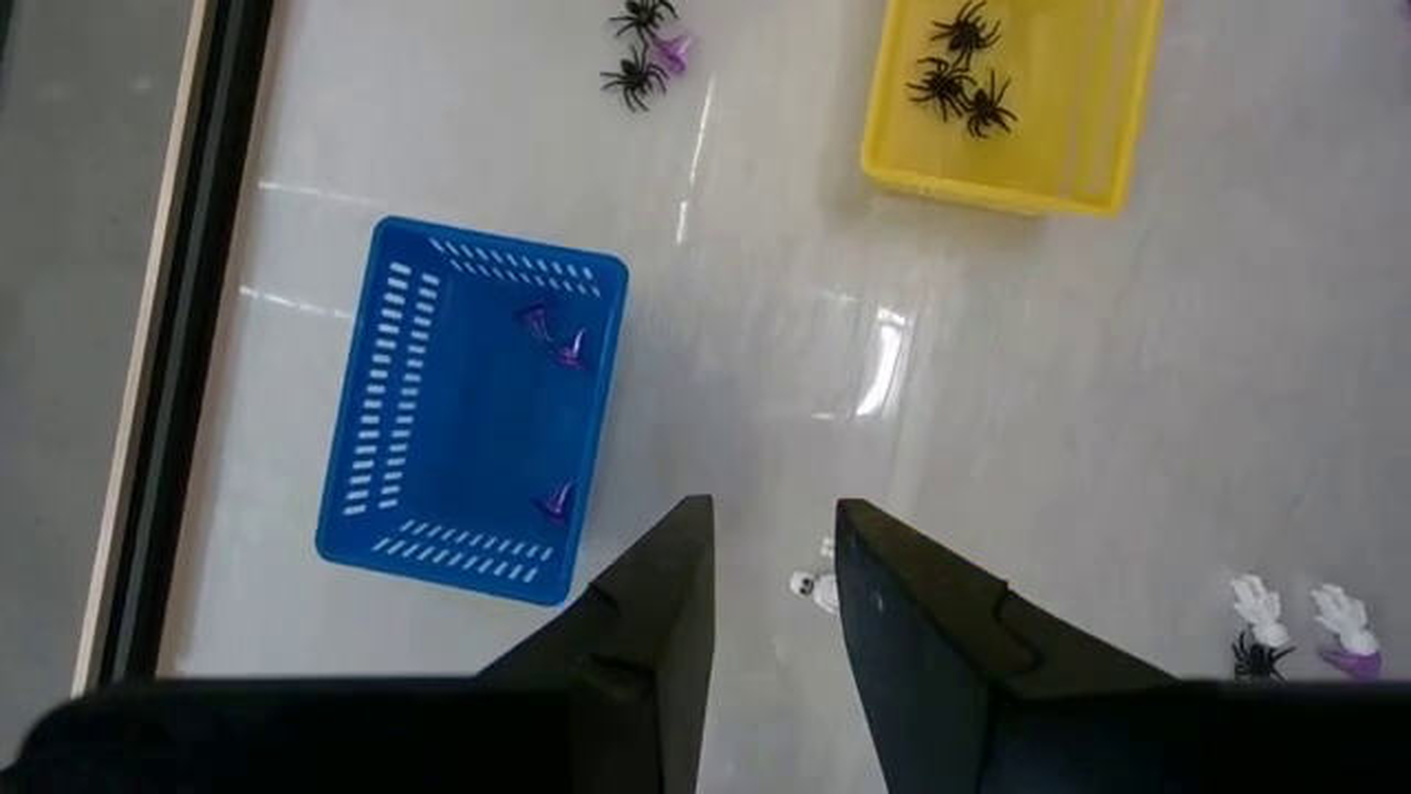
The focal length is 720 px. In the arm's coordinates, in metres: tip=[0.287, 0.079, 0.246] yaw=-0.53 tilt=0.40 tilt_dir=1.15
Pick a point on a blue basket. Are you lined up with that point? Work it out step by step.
Blue basket: at (386, 420)
Spot straight below the gripper: (757, 465)
Error right in the image ~ -0.175 m
Error up in the image ~ 0.022 m
Image right, in the arm's axes = (cos(yaw), sin(yaw)) = (cos(-0.53), sin(-0.53)) = (0.863, -0.506)
Image up, in the arm's axes = (-sin(yaw), cos(yaw)) = (0.506, 0.863)
Move = error right * image right + error up * image up = -0.175 * (0.863, -0.506) + 0.022 * (0.506, 0.863) = (-0.140, 0.108) m
Goal = tip + move = (0.287, 0.079) + (-0.140, 0.108) = (0.147, 0.187) m
Distance to move = sqrt((-0.140)**2 + 0.108**2) = 0.177 m
Lined up (within 0.02 m)? 0.177 >= 0.02, so no
